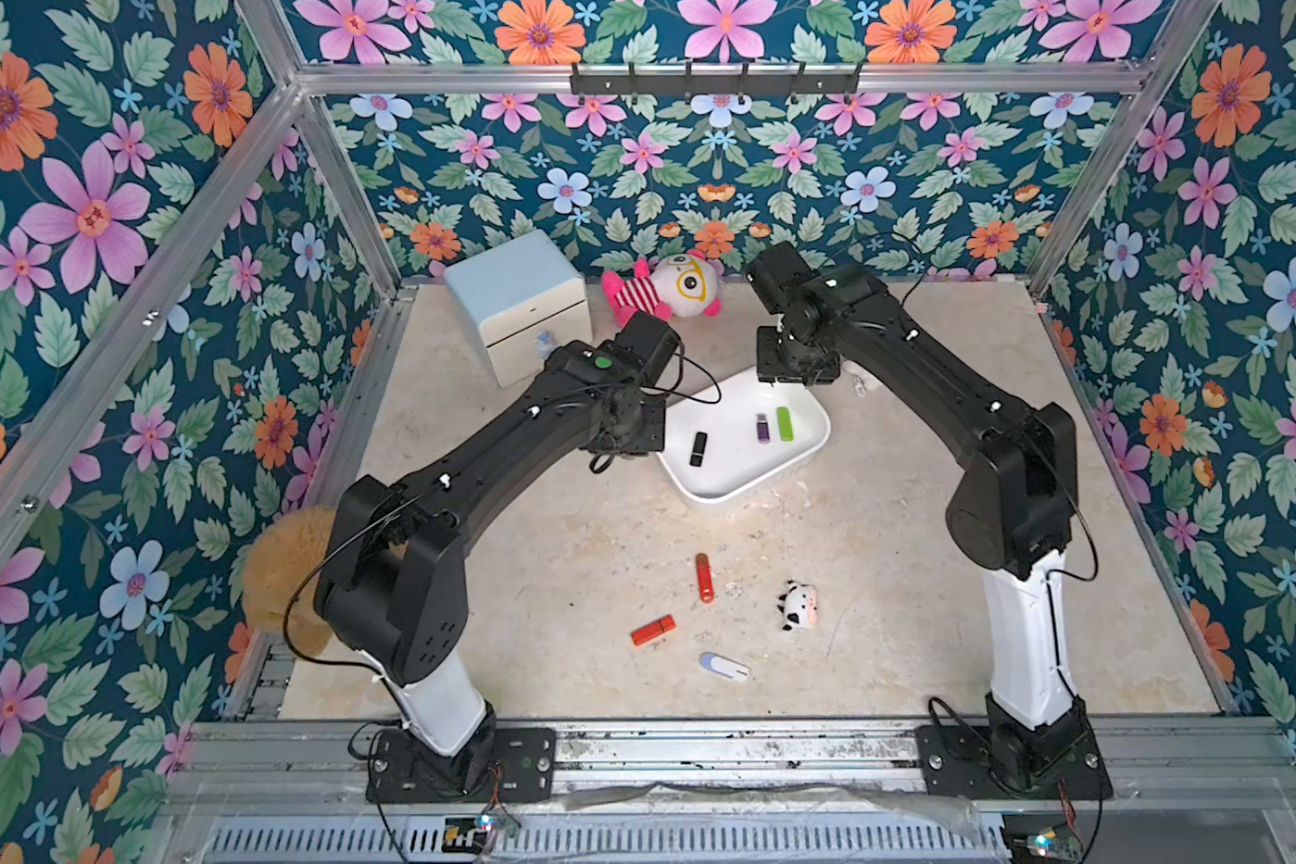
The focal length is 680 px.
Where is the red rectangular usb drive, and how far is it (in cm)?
(663, 625), 84.9 cm
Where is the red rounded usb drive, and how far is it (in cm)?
(702, 561), 90.1 cm
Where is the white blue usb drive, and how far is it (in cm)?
(713, 662), 81.9 cm
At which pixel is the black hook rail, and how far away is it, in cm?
(583, 84), 94.1 cm
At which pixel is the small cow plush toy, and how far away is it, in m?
(798, 606), 0.843 m
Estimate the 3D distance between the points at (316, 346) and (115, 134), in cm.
44.1
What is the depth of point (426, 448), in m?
1.022
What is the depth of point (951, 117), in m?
1.025
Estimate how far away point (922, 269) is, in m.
1.261
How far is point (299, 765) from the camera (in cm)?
76.5
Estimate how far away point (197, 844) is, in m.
0.721
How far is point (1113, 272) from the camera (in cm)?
106.9
